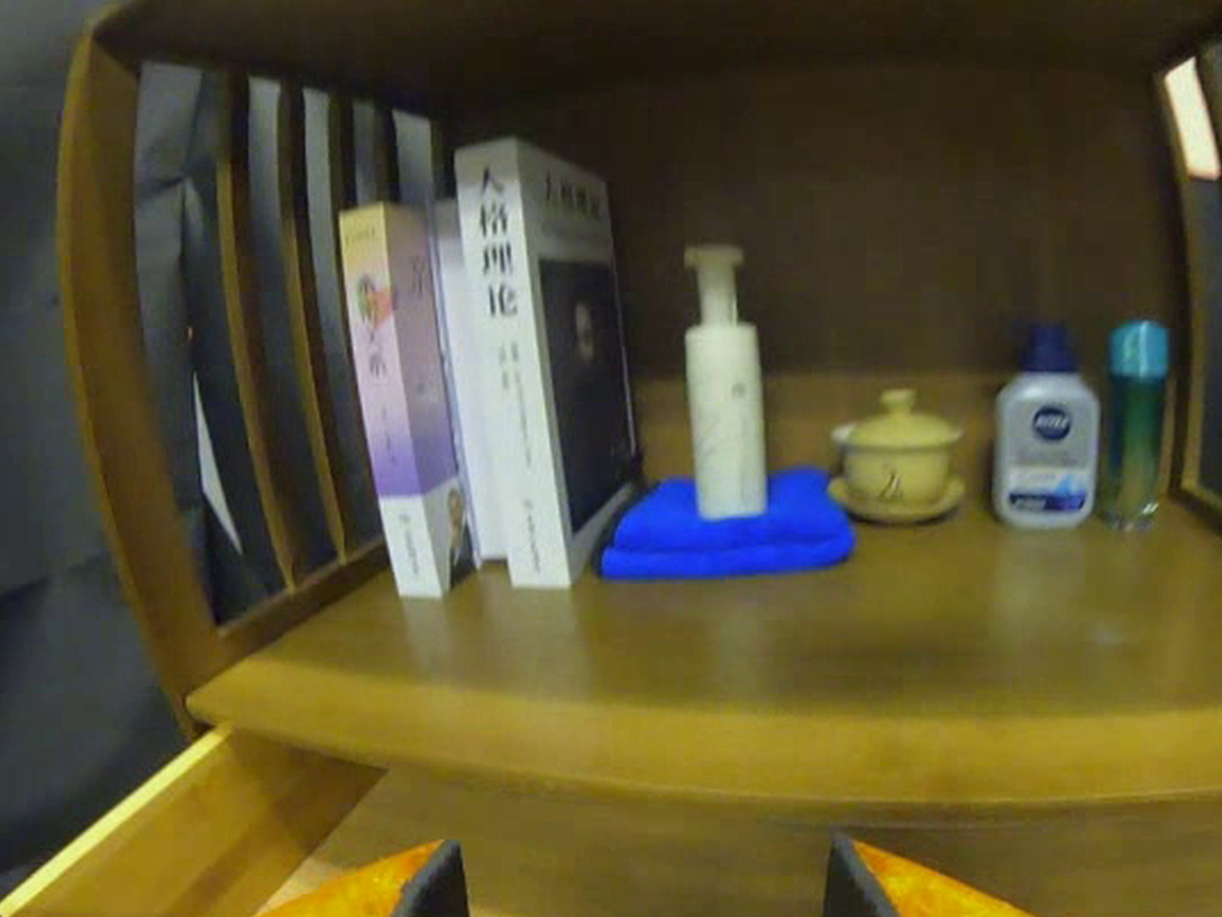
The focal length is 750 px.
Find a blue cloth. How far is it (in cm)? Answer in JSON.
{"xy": [673, 544], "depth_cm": 39.6}
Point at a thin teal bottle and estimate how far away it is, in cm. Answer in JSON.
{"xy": [1138, 354], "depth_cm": 35.8}
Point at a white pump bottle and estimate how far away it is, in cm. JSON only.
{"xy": [723, 343], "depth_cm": 41.1}
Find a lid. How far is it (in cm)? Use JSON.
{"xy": [894, 429], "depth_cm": 42.1}
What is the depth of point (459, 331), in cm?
37.6
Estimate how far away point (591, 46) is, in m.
0.368
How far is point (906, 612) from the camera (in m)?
0.330
